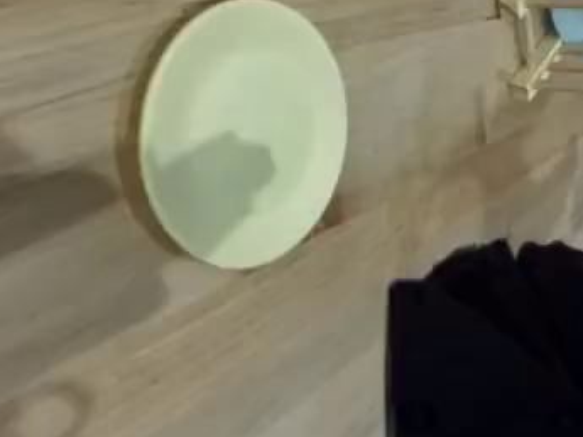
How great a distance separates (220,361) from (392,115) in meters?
0.164

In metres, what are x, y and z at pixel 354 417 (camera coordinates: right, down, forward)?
(0.039, 0.124, 0.383)

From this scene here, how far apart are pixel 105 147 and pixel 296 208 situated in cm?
10.0

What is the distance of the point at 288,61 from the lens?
0.900 ft

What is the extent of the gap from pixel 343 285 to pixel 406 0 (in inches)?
6.43

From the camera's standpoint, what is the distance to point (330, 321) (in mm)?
345

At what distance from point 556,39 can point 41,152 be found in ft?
1.331

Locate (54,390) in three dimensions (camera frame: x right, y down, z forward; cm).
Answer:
(-8.3, 6.1, 23.4)

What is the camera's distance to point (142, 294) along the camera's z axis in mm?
252

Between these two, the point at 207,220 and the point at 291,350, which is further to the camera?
the point at 291,350

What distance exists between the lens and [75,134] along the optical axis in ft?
0.717

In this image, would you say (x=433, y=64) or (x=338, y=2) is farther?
(x=433, y=64)

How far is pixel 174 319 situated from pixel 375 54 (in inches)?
6.74

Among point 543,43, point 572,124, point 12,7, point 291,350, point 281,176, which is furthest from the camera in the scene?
point 572,124

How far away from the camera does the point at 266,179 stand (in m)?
0.284

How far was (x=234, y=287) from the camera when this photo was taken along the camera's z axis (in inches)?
11.28

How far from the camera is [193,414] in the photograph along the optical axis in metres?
0.285

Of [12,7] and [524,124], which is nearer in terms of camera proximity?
[12,7]

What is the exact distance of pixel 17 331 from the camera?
21.9 centimetres

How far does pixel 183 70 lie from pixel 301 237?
10.1 centimetres

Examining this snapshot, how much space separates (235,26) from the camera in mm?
248

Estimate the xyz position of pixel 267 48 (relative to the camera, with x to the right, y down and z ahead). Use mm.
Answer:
(-10, -72, 264)

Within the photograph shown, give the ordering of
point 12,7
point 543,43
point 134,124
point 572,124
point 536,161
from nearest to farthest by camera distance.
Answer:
point 12,7, point 134,124, point 543,43, point 536,161, point 572,124
